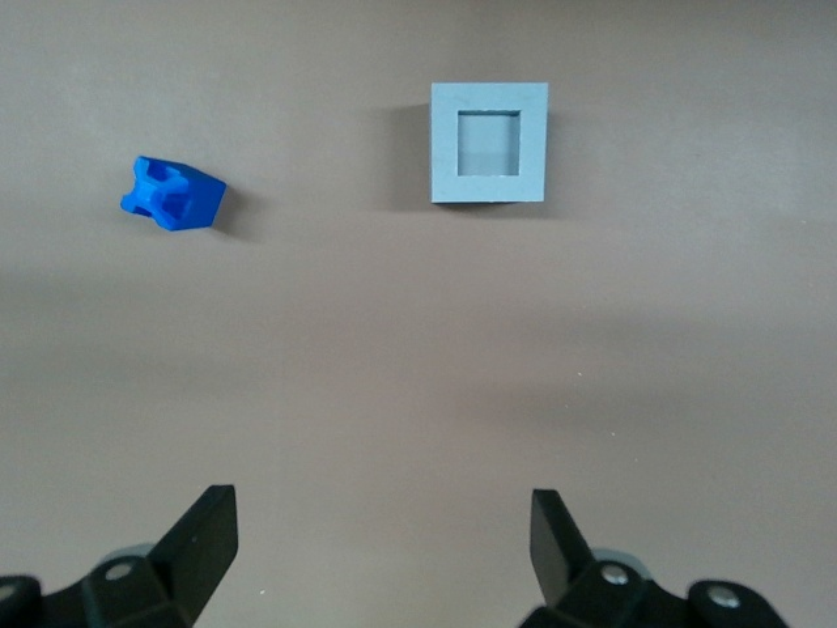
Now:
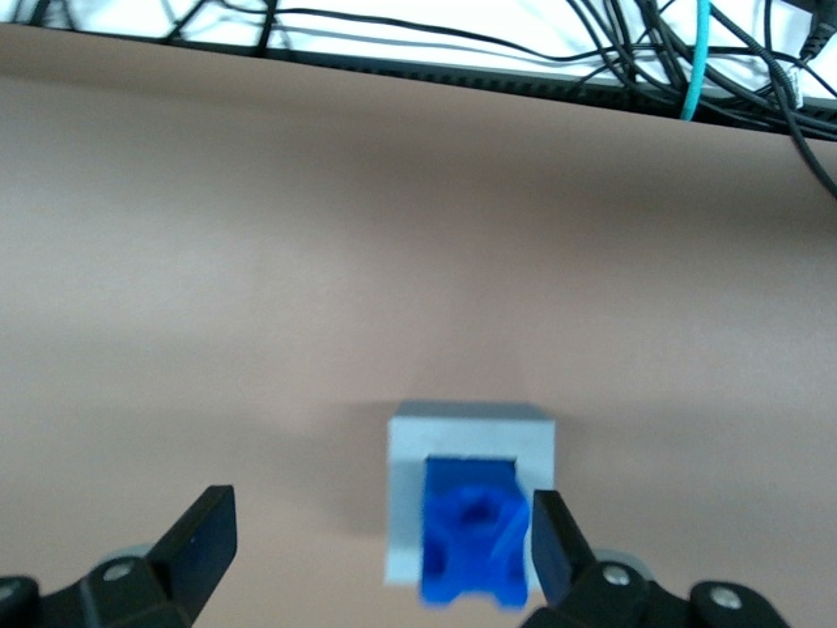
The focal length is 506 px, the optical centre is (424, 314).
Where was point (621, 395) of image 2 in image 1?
[594, 94]
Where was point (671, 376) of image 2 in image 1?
[631, 77]
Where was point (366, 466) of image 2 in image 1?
[403, 159]
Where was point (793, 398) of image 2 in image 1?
[721, 91]
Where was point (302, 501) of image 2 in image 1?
[356, 190]
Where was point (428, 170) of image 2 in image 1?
out of view
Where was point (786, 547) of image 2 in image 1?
[706, 204]
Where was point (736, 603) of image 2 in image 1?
on the gripper
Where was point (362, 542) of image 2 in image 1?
[404, 217]
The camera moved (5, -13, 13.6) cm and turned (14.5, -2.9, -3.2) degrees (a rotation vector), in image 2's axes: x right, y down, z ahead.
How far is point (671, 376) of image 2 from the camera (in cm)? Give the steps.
Match in image 1: (631, 77)
Lens distortion: small
Corrected for the turn = (631, 77) rotated by (-14.5, 2.9, 3.2) degrees = (653, 227)
Disparity in y = 227 - 376 = -149 px
Pixels from centre = 227 - 314 = -87 px
Depth = (focal length * move down - pixels from centre * move ahead) / disparity = (506 * (-13) - (-87) * 13.6) / (-149) = (-6578 - (-1183.2)) / (-149) = -5394.8 / (-149) = 36.2 cm
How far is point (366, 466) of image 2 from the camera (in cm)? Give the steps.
Match in image 1: (403, 159)
Lens distortion: small
Corrected for the turn = (403, 159) rotated by (-14.5, 2.9, 3.2) degrees = (434, 291)
Disparity in y = 291 - 466 = -175 px
Pixels from centre = 291 - 314 = -23 px
Depth = (focal length * move down - pixels from centre * move ahead) / disparity = (506 * (-13) - (-23) * 13.6) / (-175) = (-6578 - (-312.8)) / (-175) = -6265.2 / (-175) = 35.8 cm
